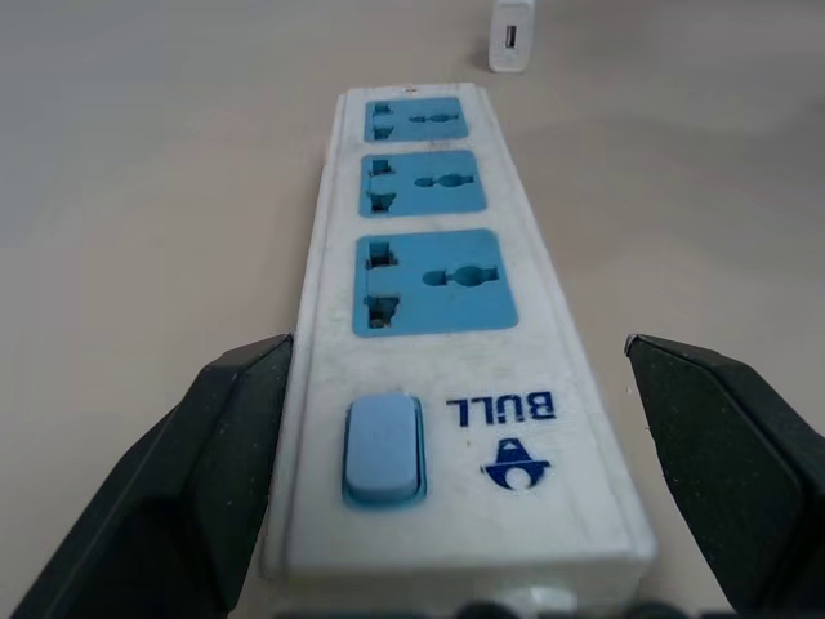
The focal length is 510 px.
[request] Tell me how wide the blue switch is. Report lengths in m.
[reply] 0.012 m
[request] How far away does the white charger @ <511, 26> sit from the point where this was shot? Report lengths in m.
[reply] 0.252 m
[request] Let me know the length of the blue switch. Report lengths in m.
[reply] 0.018 m
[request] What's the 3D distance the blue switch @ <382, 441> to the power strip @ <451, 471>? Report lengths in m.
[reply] 0.012 m
